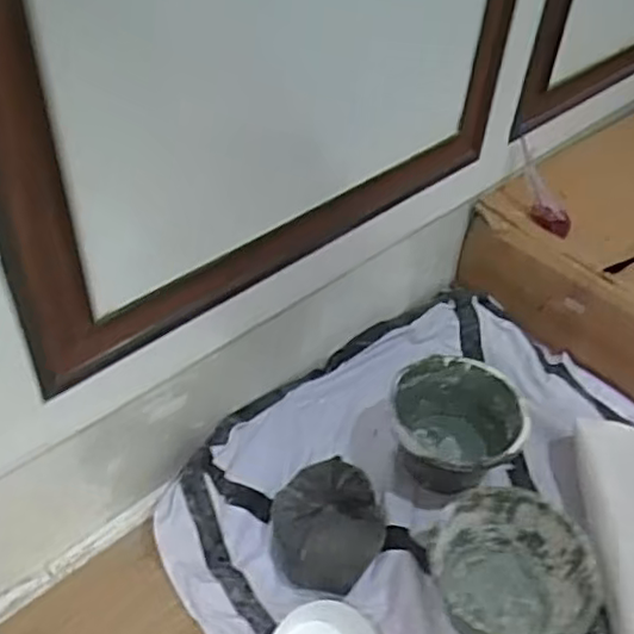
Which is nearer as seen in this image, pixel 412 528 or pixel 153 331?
pixel 153 331

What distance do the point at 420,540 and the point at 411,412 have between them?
9.42 inches

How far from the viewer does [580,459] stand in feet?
4.479

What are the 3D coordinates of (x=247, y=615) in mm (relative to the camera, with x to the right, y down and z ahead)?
(-115, 487, 1185)

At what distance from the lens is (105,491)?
4.069 feet

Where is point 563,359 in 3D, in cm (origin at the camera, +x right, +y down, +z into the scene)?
(54.0, 9.2, 160.9)

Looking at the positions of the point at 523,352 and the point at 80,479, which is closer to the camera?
the point at 80,479

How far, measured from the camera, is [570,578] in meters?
1.171

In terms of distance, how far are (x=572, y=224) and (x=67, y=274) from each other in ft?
4.017

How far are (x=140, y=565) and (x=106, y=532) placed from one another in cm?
10.5

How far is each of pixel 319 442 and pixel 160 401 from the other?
1.176ft

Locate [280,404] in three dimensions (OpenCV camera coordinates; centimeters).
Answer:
(-7.4, 17.6, 144.7)

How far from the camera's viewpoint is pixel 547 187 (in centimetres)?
172.5

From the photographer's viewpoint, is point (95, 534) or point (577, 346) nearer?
point (95, 534)

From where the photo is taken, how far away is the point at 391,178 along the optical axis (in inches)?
52.26

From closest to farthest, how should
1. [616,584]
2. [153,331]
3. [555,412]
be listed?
[153,331], [616,584], [555,412]

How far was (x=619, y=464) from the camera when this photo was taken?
1355 mm

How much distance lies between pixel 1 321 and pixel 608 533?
1058 millimetres

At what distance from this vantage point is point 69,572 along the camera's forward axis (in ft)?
4.115

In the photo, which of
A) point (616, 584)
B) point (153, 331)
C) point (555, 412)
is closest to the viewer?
point (153, 331)

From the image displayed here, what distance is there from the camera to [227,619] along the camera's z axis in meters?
1.178

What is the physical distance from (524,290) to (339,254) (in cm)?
48.3

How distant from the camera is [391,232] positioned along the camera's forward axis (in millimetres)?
1429
